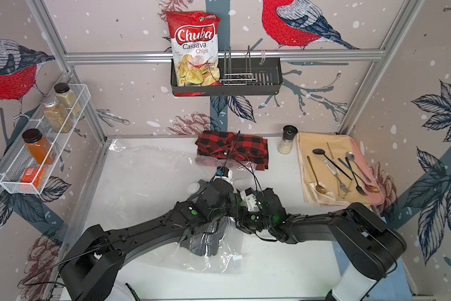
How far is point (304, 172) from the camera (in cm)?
107.4
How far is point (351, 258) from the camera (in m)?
0.501
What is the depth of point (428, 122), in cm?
78.9
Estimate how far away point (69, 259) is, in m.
0.459
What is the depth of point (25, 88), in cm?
78.7
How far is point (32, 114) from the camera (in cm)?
80.3
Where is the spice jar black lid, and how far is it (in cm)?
(65, 95), 81.5 cm
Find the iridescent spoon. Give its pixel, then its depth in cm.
(370, 188), 101.9 cm
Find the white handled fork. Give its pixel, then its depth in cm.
(330, 167), 109.2 cm
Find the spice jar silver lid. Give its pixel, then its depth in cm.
(58, 116), 76.9 cm
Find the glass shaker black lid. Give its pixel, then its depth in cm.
(286, 144), 113.9 cm
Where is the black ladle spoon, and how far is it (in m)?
(318, 151), 1.156 m
